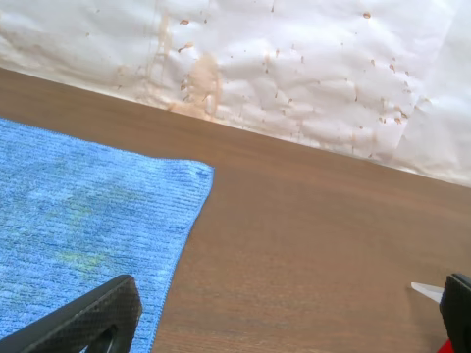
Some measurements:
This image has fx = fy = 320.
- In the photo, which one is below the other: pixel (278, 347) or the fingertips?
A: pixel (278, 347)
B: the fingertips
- A
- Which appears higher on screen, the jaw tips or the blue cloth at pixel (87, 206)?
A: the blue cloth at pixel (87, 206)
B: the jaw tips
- A
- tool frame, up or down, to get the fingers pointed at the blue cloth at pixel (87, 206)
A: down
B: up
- A
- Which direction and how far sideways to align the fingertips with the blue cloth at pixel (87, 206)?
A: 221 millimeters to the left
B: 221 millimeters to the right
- A
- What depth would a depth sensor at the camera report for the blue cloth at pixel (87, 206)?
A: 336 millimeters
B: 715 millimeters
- A
